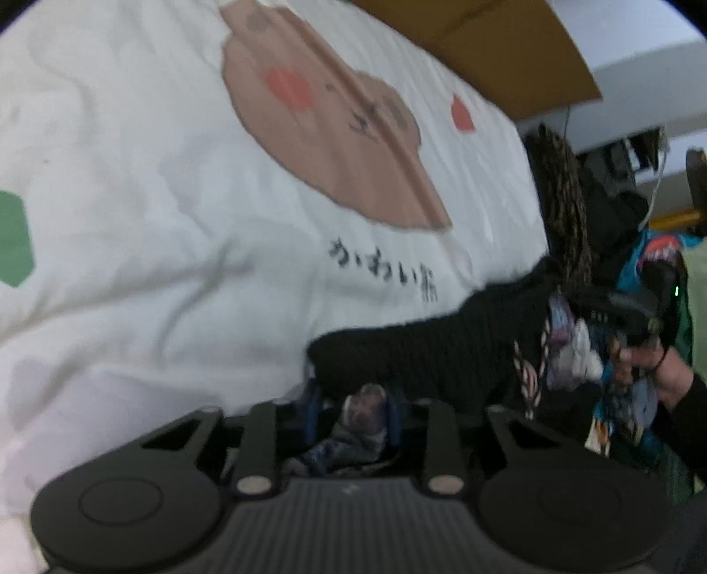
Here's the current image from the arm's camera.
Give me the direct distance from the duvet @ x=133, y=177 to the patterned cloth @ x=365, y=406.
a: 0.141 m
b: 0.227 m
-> a
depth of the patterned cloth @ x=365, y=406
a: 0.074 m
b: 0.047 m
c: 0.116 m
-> c
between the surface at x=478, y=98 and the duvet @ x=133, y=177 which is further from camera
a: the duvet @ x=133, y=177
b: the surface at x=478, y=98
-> b
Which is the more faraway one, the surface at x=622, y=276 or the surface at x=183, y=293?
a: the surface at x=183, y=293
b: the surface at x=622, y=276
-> b
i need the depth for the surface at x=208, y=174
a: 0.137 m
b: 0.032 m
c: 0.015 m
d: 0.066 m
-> a
